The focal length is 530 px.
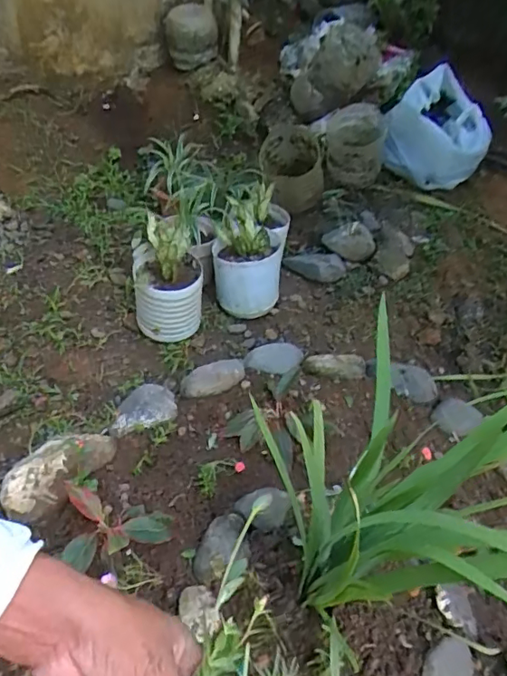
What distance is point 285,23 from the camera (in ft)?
6.595

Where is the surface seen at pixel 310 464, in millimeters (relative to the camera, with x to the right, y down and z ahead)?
(78, 172, 719)

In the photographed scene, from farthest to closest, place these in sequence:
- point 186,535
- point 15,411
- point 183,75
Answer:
1. point 183,75
2. point 15,411
3. point 186,535

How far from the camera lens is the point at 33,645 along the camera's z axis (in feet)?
0.968

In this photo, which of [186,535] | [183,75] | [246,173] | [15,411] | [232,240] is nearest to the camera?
[186,535]

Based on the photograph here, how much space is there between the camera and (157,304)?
3.713 feet

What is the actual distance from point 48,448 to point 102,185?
0.975m

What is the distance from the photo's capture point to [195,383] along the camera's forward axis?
103.0cm

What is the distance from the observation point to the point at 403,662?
2.325ft

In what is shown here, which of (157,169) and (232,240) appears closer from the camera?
(232,240)

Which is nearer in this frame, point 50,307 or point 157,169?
point 50,307

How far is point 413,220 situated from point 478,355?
0.473 meters

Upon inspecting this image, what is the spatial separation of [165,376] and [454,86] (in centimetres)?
116.7

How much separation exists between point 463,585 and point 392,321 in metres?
0.655

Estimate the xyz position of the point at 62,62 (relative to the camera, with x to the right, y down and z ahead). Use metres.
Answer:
(-0.638, -0.923, 1.762)

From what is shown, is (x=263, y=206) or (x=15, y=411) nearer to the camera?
(x=15, y=411)

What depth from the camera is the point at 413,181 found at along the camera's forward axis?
5.138ft

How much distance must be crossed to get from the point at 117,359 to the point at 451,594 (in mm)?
791

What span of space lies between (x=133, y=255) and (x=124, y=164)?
1.326 feet

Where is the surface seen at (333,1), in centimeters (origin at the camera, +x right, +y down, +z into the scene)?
(30.6, -128.3, 200.8)

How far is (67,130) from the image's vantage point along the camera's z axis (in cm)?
160.7

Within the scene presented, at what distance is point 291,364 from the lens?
1099mm

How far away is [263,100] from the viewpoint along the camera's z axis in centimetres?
182.3
